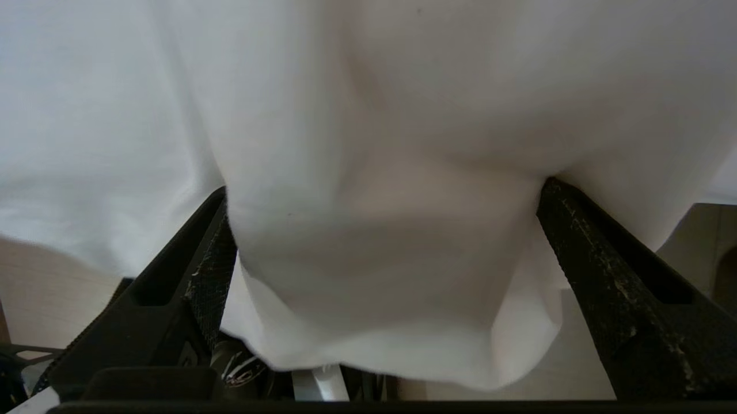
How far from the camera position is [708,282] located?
24.46 inches

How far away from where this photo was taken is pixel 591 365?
29.31 inches

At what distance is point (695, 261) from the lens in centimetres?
61.8

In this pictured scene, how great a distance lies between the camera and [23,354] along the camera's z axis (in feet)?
2.54

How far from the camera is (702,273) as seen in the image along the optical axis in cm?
62.0

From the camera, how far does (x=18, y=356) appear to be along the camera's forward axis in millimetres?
774
